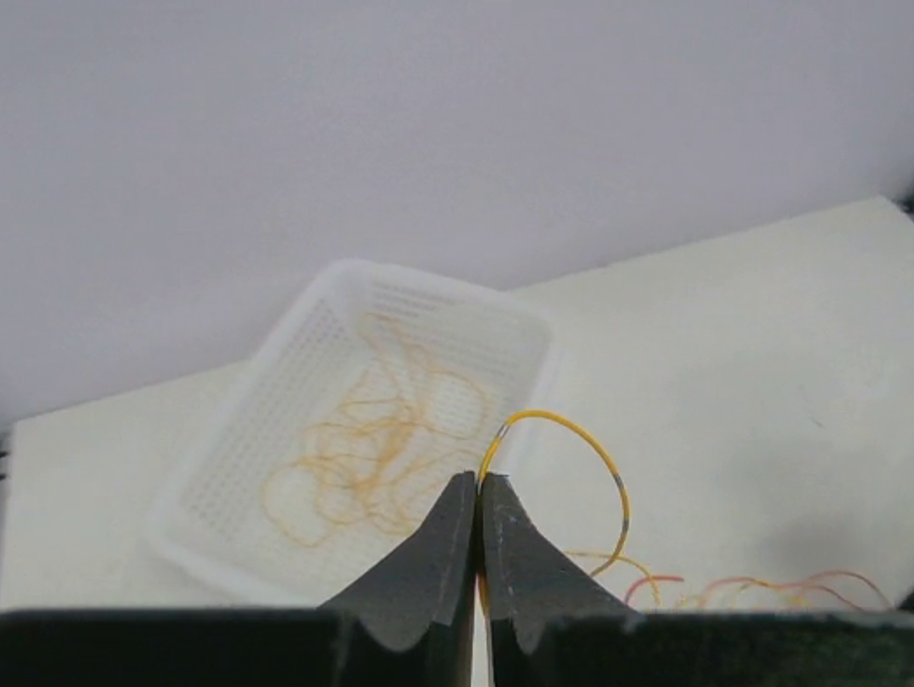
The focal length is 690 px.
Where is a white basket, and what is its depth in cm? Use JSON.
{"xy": [466, 355], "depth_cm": 72.2}
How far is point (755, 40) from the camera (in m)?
0.64
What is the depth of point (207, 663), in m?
0.03
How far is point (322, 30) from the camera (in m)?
0.53
